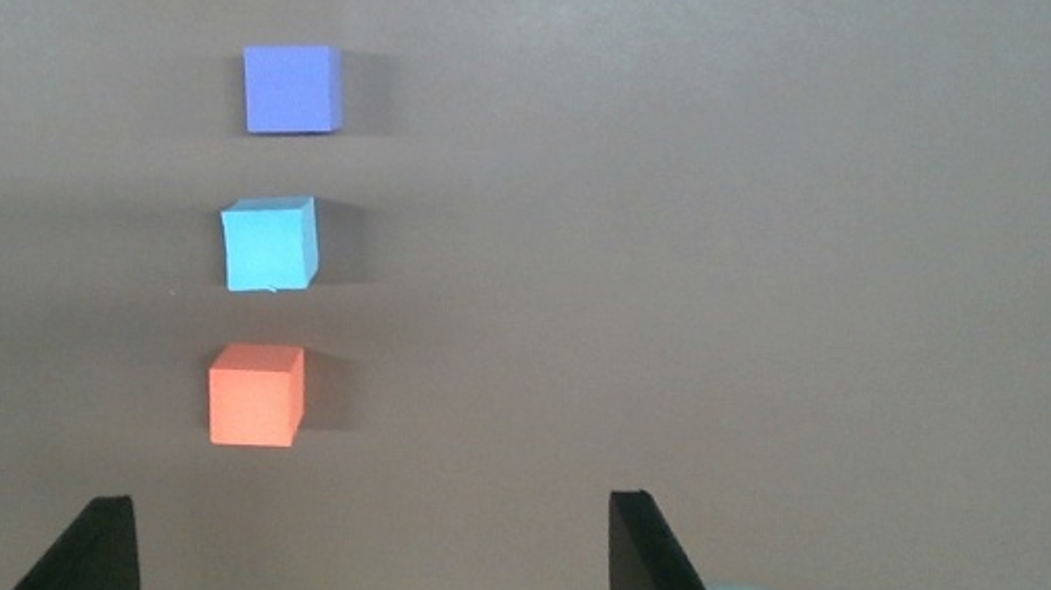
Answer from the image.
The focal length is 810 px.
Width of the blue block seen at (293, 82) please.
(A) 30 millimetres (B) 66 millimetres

(B) 66 millimetres

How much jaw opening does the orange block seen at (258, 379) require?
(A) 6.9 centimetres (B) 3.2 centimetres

(A) 6.9 centimetres

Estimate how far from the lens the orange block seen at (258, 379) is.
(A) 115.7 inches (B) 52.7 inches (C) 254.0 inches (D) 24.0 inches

(D) 24.0 inches

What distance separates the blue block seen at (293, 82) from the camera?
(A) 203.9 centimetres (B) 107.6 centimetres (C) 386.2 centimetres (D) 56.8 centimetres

(D) 56.8 centimetres

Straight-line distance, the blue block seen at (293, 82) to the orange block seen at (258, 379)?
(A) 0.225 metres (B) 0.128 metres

(A) 0.225 metres

